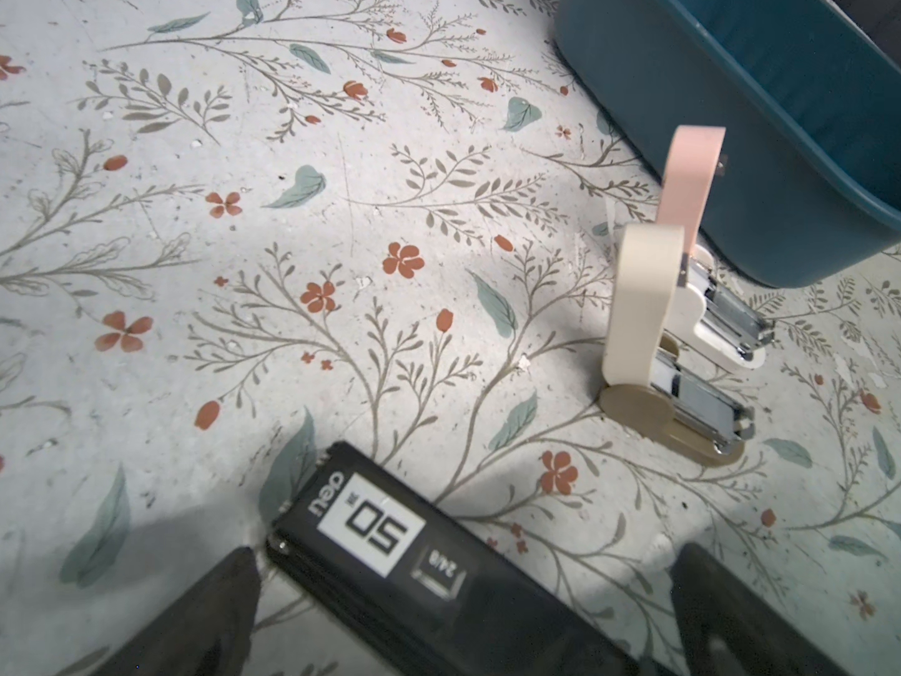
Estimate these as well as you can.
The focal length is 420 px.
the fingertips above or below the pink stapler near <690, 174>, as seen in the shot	below
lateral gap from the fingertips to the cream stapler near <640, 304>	right: 2.0 in
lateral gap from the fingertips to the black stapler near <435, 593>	left: 0.2 in
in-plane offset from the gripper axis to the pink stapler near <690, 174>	right: 3.2 in and up: 2.6 in
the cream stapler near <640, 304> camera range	4.7 in
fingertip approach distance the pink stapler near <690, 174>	3.6 in
